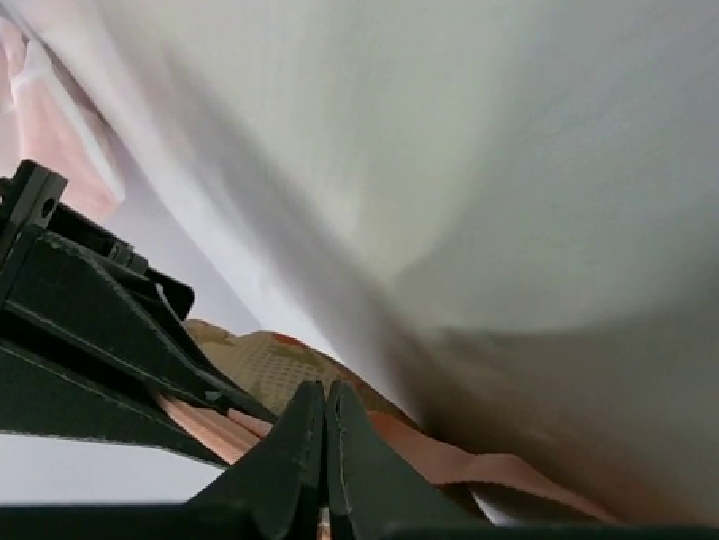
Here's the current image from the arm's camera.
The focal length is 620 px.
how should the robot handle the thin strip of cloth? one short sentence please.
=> grip it gently but firmly and pull slowly so it doesn't slip or tear.
More than 0.07m between the camera and the point at (x=475, y=464)? Yes or no?
=> Yes
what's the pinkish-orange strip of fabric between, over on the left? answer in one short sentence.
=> it's between the jaws of the black gripper.
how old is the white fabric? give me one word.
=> unknown
how far away is the point at (x=15, y=443) from the camera in this shot
=> 0.629m
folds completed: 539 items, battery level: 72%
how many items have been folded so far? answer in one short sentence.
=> 539 items have been folded so far.
